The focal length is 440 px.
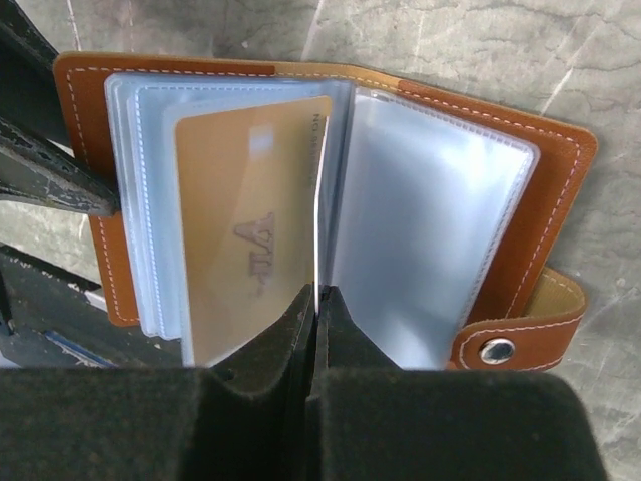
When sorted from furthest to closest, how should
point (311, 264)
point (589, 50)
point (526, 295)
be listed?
1. point (311, 264)
2. point (526, 295)
3. point (589, 50)

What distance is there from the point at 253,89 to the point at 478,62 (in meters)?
0.064

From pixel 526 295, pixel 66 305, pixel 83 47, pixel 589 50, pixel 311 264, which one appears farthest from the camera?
pixel 66 305

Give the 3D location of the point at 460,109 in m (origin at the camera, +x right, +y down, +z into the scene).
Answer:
(0.040, -0.037, 0.123)

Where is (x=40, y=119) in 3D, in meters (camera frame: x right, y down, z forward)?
(-0.085, -0.037, 0.134)

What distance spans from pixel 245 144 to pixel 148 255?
0.047 metres

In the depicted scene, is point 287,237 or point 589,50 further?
point 287,237

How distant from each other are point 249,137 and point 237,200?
0.019 m

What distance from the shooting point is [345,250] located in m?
0.155

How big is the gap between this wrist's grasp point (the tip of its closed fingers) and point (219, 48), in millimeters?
97

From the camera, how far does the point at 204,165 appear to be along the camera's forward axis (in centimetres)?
12.0

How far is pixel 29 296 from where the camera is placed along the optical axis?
33.4 centimetres

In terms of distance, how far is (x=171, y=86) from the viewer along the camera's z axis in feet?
0.369

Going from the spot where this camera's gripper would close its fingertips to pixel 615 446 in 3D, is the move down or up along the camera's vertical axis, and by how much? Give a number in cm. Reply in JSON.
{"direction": "down", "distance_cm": 5.6}

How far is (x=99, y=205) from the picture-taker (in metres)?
0.130

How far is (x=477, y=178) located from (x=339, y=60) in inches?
2.37

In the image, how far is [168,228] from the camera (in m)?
0.130

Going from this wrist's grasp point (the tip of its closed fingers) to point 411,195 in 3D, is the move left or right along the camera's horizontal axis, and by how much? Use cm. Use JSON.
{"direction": "right", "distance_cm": 2.8}

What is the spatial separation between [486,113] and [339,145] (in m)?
0.046

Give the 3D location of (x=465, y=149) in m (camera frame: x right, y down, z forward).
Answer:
(0.040, -0.025, 0.118)

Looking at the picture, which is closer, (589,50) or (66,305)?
(589,50)

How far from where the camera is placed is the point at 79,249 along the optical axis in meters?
0.272

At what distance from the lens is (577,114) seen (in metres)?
0.115

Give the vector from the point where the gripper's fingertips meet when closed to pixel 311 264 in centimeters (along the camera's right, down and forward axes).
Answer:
(-0.3, -0.9, 0.9)

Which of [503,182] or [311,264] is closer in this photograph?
[503,182]

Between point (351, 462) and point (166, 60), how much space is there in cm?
11.8

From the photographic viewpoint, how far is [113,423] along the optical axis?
0.102 ft
